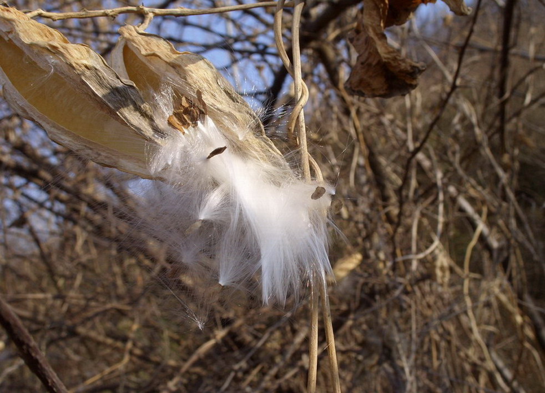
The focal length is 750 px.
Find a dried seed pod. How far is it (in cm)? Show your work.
Position in the image: (188, 90)
Edge pixels: (119, 40), (282, 160)
Size in pixels = √((282 − 119)² + (160 − 40)²) = 202 px
Actual size ≈ 8.1 cm
Distance from the camera = focal length × actual size ÷ size in pixels = 750 × 8.1 ÷ 202 = 30.1 cm
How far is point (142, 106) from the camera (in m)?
0.293
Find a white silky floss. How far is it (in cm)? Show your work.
Position in the image: (238, 214)
Edge pixels: (155, 154), (324, 276)
Size in pixels = √((324 − 155)² + (276 − 154)²) = 208 px
Actual size ≈ 8.3 cm
Distance from the camera = focal length × actual size ÷ size in pixels = 750 × 8.3 ÷ 208 = 29.9 cm
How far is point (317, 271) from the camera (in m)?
0.292
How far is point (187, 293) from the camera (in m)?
0.315
